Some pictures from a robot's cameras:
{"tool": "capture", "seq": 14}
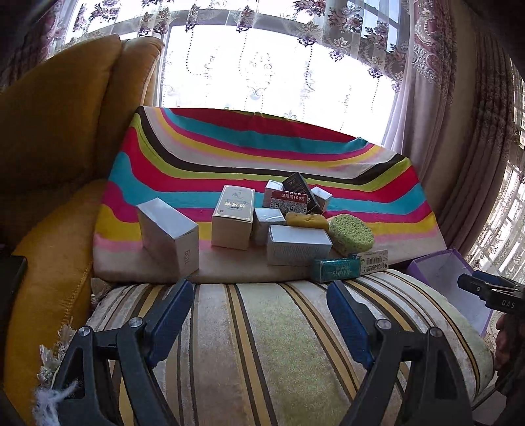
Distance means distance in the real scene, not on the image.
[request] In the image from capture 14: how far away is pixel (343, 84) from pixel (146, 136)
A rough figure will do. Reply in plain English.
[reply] The distance separating pixel (146, 136) and pixel (343, 84) is roughly 75 cm.
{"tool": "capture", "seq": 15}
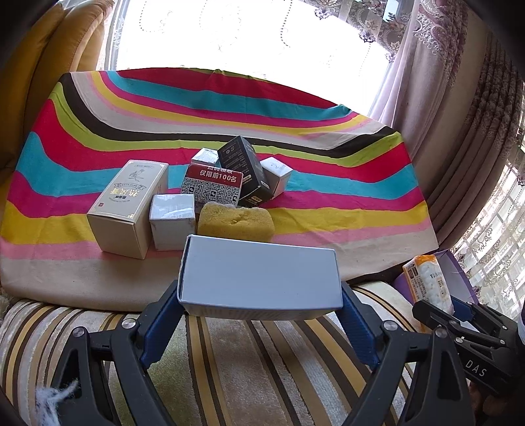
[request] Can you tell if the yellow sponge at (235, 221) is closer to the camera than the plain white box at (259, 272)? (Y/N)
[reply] N
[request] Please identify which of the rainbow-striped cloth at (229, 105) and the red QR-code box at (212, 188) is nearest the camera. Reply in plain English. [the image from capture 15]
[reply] Depth-wise, of the rainbow-striped cloth at (229, 105) and the red QR-code box at (212, 188), the nearer is the red QR-code box.
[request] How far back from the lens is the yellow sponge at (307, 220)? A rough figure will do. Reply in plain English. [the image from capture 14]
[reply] Seen from the camera, the yellow sponge at (307, 220) lies at a depth of 27 cm.
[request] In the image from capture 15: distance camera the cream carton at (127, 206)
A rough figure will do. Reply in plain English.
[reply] The cream carton at (127, 206) has a depth from the camera of 14 cm.
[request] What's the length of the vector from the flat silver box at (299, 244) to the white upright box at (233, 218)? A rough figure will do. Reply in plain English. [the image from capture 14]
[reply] Measured point to point, the flat silver box at (299, 244) and the white upright box at (233, 218) are 9 cm apart.
